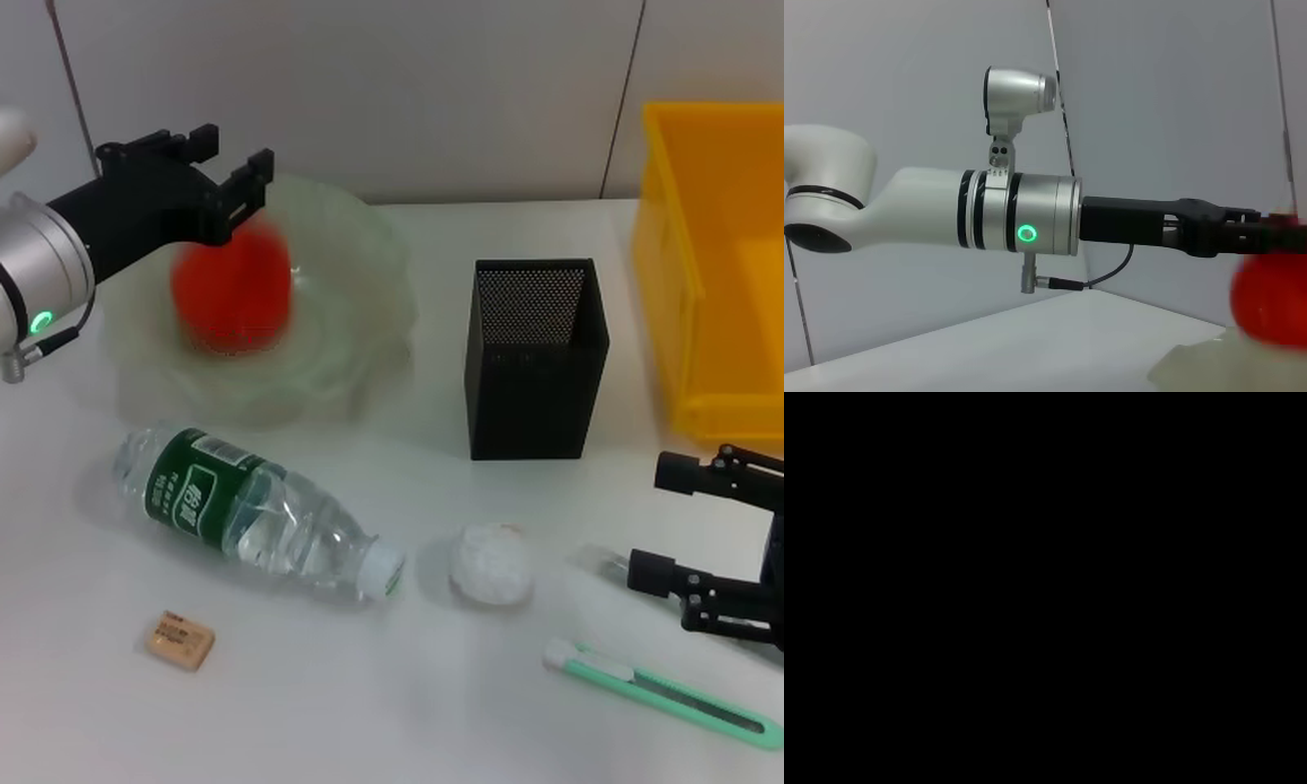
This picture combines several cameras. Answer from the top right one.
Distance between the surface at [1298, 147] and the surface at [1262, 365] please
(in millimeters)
approx. 200 millimeters
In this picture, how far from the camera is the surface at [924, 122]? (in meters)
approx. 0.906 meters
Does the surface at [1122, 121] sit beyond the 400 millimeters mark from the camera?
yes
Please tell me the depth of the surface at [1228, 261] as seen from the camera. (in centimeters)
approx. 74.7 centimeters
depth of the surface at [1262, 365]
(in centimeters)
approx. 56.1 centimeters
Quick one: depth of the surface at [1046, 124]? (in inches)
approx. 38.6 inches
